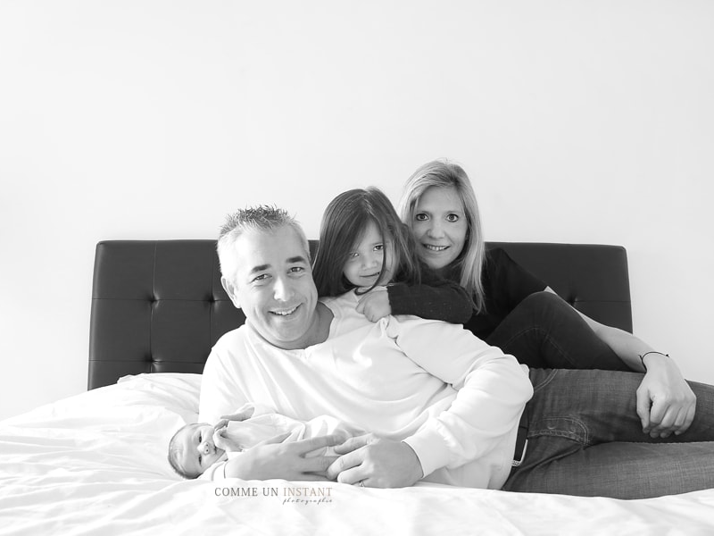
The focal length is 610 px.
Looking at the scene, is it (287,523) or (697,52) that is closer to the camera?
(287,523)

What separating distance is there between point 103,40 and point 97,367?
1.37 m

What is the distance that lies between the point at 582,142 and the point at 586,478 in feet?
5.29

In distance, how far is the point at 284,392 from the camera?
1.42 metres

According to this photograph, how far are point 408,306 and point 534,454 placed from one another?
1.48 feet

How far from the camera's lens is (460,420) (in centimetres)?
126

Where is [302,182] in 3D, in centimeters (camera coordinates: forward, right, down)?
(252, -23, -35)

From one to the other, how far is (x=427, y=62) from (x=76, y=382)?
1987mm

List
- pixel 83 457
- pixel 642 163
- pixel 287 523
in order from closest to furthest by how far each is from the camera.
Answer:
pixel 287 523 < pixel 83 457 < pixel 642 163

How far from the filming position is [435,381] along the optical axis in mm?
1445

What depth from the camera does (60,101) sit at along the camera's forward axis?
8.43ft

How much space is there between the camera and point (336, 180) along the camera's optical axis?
8.26 ft

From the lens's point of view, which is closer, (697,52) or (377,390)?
(377,390)

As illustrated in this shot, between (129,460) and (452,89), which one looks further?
(452,89)

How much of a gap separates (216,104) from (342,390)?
63.1 inches

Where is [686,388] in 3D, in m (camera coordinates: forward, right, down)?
(1.41, 0.77, 0.28)

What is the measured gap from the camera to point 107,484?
1062mm

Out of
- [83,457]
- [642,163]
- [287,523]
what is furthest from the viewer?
[642,163]

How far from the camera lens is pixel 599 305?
2.32 metres

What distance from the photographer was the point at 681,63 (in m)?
2.53

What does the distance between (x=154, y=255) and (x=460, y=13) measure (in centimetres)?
160

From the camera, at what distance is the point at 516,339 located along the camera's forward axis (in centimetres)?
167

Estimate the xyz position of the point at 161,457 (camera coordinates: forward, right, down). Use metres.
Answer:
(1.41, -0.45, 0.44)
